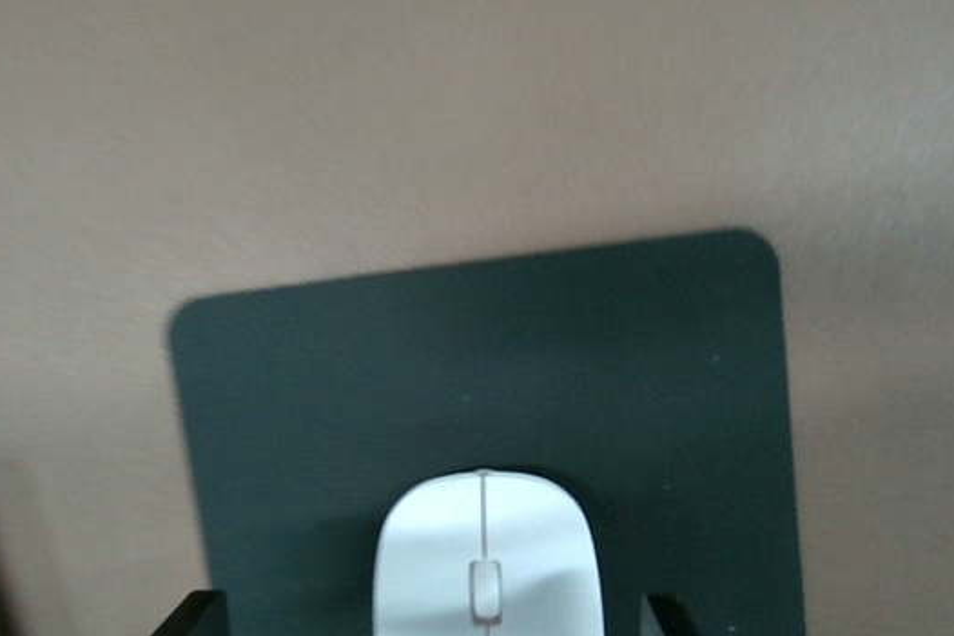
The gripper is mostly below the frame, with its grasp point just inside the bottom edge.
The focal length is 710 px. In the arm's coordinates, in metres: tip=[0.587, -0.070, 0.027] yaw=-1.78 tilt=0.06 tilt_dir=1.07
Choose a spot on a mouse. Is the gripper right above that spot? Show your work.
Mouse: pixel (485, 624)
Spot straight below the gripper: (439, 616)
Error right in the picture: about 0.012 m
Error up in the picture: about -0.003 m
Picture right, in the arm's axes = (cos(yaw), sin(yaw)) = (cos(-1.78), sin(-1.78)) = (-0.208, -0.978)
Picture up, in the arm's axes = (-sin(yaw), cos(yaw)) = (0.978, -0.208)
Move = error right * picture right + error up * picture up = 0.012 * (-0.208, -0.978) + (-0.003) * (0.978, -0.208) = (-0.005, -0.011) m
Target = tip + move = (0.587, -0.070) + (-0.005, -0.011) = (0.582, -0.081) m
Distance to move = sqrt((-0.005)^2 + (-0.011)^2) = 0.012 m
Lined up (within 0.02 m)? 0.012 < 0.02, so yes
